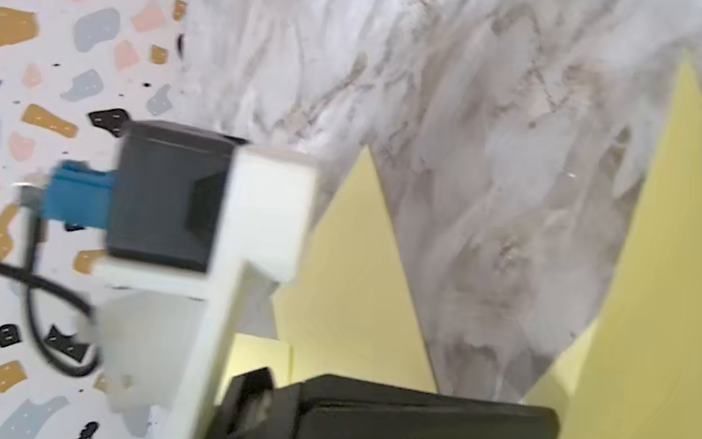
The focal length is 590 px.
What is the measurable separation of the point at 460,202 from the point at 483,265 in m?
0.03

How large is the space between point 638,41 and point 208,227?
13.3cm

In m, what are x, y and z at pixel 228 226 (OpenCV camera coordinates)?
(-0.027, 0.001, 0.153)

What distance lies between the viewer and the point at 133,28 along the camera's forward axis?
78.9cm

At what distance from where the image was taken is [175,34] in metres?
0.81

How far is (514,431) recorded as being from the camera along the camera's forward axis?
0.574ft

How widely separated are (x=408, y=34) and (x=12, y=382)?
60.1 cm

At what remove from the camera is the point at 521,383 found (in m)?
0.20

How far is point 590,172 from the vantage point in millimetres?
182

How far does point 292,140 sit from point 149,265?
26.5 centimetres

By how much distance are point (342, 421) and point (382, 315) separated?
125mm

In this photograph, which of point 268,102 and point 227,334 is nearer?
point 227,334

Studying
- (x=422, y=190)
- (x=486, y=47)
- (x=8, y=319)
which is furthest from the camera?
(x=8, y=319)

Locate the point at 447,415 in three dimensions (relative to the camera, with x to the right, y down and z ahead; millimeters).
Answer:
(29, 53, 174)

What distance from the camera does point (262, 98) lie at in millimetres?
479

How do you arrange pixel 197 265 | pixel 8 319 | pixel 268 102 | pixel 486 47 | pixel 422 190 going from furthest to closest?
1. pixel 8 319
2. pixel 268 102
3. pixel 422 190
4. pixel 486 47
5. pixel 197 265

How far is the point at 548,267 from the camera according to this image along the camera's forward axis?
0.646 feet

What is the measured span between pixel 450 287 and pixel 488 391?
4.4 centimetres

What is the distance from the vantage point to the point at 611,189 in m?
0.17

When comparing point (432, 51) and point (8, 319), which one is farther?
point (8, 319)

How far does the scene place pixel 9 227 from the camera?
2.378ft

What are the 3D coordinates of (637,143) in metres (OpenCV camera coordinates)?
(0.088, -0.022, 0.167)
